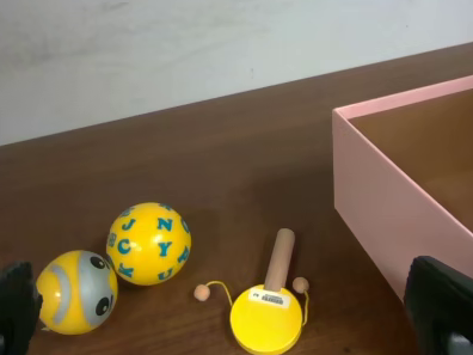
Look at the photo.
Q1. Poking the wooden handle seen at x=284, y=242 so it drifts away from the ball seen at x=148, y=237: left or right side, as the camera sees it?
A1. Left.

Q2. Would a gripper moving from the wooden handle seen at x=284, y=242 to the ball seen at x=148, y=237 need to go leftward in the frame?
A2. Yes.

